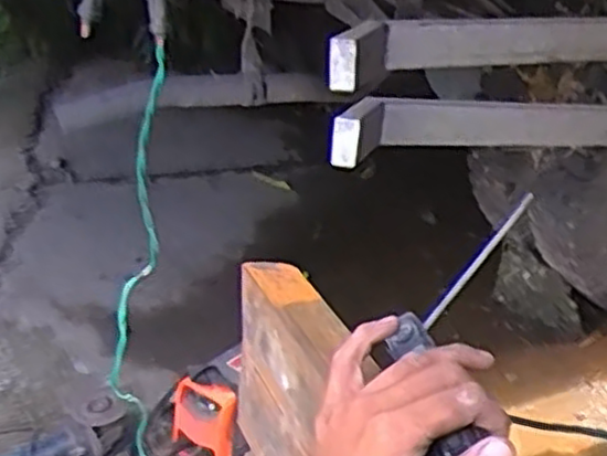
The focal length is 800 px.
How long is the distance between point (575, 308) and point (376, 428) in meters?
1.515

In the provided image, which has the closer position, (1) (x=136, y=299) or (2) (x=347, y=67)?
(2) (x=347, y=67)

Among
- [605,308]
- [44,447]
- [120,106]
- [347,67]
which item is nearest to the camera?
[347,67]

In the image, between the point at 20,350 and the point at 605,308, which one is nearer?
the point at 20,350

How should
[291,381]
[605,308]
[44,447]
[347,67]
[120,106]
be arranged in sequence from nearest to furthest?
1. [291,381]
2. [347,67]
3. [44,447]
4. [120,106]
5. [605,308]

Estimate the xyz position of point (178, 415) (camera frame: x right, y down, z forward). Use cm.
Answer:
(-20.7, 31.1, 132.3)

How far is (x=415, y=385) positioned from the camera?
39.7 centimetres

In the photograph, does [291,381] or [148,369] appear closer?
[291,381]

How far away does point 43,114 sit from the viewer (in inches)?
89.82

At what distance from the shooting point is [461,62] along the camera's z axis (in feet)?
2.997

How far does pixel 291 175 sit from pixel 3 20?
983mm

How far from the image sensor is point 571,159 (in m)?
1.544

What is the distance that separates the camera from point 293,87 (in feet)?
5.215

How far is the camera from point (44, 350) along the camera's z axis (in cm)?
161.9

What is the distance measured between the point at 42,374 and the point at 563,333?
111.2 centimetres

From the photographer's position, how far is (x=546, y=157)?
165.1 cm

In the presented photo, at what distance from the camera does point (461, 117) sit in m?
0.966

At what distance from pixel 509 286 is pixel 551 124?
0.825 m

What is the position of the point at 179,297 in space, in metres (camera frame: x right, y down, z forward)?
(-0.276, 0.156, 1.798)

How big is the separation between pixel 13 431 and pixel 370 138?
0.877 meters

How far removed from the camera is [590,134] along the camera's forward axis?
1.054m

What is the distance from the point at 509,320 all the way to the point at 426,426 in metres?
1.469

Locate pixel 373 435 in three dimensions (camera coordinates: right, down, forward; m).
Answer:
(0.034, 0.100, 0.378)
